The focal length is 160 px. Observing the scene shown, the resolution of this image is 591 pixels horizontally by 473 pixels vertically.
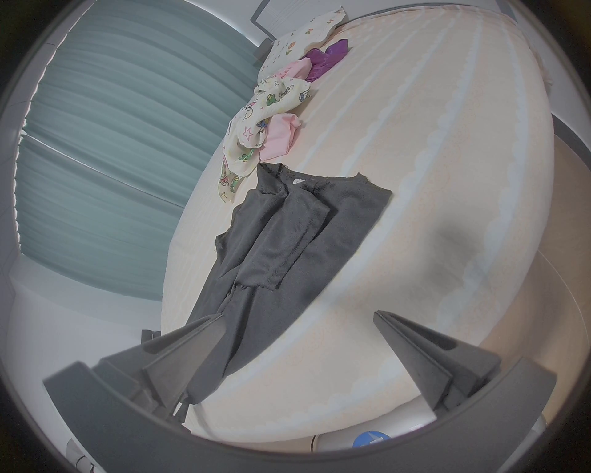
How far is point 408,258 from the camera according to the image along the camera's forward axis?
3.97 inches

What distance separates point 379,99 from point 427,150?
12.4 cm

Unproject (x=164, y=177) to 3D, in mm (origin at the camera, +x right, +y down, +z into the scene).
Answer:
(-1240, -561, 1193)

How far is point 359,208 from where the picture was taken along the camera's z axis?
13.2cm

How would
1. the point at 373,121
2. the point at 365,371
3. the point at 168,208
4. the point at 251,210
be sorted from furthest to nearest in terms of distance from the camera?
the point at 168,208 → the point at 251,210 → the point at 373,121 → the point at 365,371

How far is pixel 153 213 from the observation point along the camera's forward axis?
51.41 inches

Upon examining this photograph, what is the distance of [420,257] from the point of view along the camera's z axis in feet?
0.313

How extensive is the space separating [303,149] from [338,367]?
0.917 ft

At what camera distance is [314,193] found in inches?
6.77

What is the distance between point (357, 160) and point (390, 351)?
0.593 ft

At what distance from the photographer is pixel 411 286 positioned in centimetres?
9.4

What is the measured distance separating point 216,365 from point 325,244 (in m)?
0.261

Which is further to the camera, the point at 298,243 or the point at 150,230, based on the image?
the point at 150,230

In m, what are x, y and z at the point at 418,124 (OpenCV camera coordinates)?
(0.128, -0.116, 0.117)

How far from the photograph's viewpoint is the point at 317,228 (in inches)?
5.91

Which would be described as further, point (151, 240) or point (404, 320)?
point (151, 240)

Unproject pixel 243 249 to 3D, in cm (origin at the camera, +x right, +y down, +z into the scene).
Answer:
(-7.5, 1.8, 22.4)

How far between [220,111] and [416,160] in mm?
1666

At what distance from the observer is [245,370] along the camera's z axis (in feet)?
0.541

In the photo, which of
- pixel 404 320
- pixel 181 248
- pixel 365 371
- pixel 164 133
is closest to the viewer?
pixel 404 320

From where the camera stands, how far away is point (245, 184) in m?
0.344

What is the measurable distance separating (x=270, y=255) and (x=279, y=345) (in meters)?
0.098

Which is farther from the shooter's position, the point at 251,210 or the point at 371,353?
the point at 251,210
